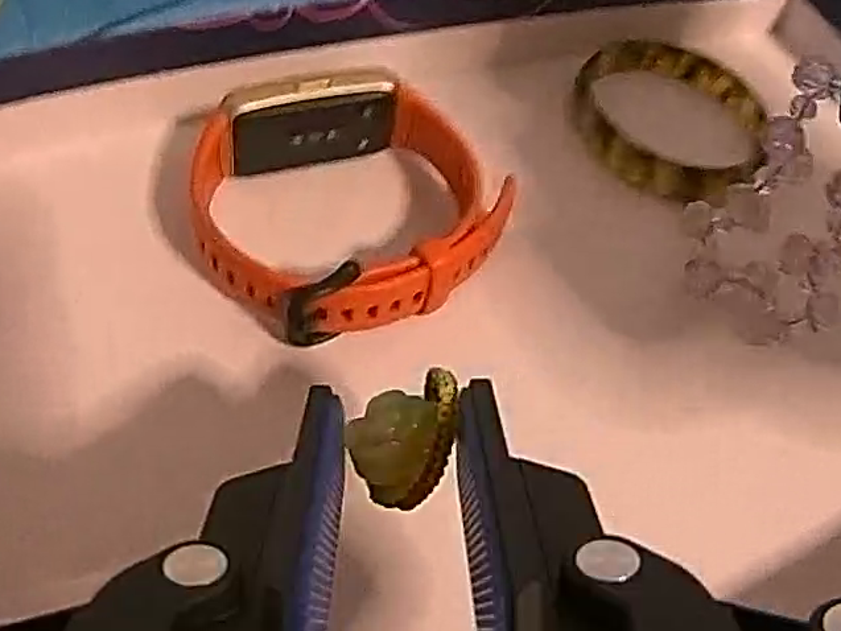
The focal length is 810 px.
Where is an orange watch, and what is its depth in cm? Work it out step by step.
Location: (302, 122)
Edges: (224, 100), (442, 303)
Apparent span = sqrt((442 - 224)**2 + (303 - 100)**2) = 298 px
True span ~ 6.7 cm
Distance = focal length * true span / apparent span = 810 * 6.7 / 298 = 18.2 cm
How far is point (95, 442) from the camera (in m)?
0.15
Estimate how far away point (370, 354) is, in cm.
16.9
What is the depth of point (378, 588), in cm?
13.5
